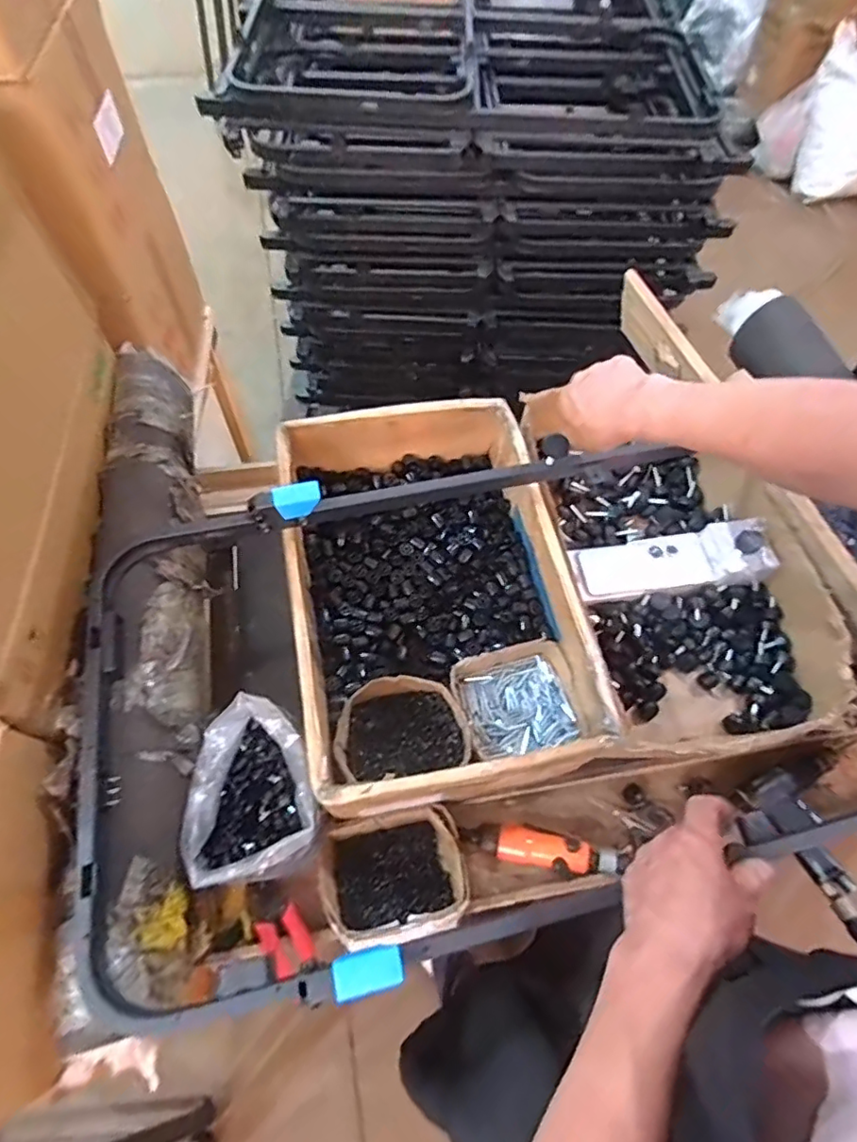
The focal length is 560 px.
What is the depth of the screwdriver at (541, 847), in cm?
72.7
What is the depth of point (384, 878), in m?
0.635
